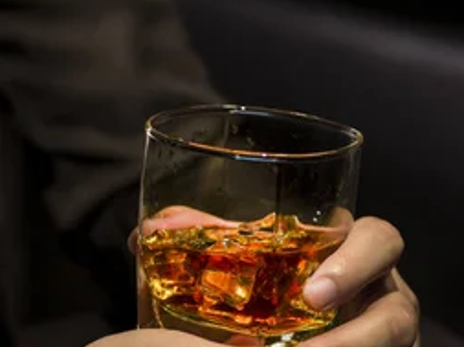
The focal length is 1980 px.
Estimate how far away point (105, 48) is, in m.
0.963
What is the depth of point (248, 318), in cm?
74.3
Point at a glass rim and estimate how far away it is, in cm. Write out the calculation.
Location: (252, 111)
Endpoints: (145, 125), (362, 140)
Size in pixels = √((362 - 145)² + (140 - 125)²) = 218 px
Actual size ≈ 8.4 cm
Distance = focal length · actual size / size in pixels = 1980 · 8.4 / 218 = 76.3 cm
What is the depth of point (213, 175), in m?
0.739
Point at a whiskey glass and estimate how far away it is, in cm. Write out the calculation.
Location: (241, 221)
Endpoints: (202, 335), (281, 111)
Size in pixels = √((281 - 202)² + (335 - 111)²) = 238 px
Actual size ≈ 8.9 cm
Distance = focal length · actual size / size in pixels = 1980 · 8.9 / 238 = 74.0 cm
